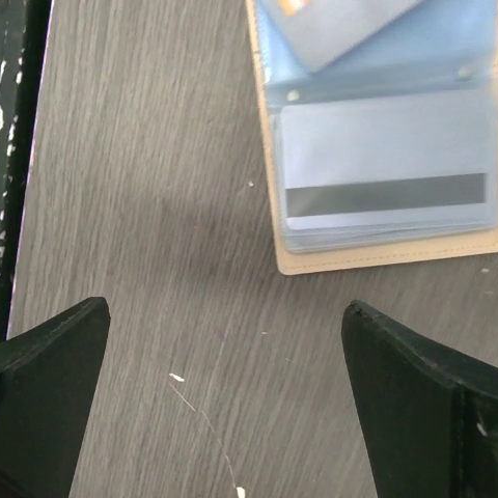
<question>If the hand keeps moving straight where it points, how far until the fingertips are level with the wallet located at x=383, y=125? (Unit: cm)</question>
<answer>That'd be 8.2 cm.</answer>
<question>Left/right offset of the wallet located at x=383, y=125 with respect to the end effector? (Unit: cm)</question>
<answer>6.8 cm right or so.</answer>
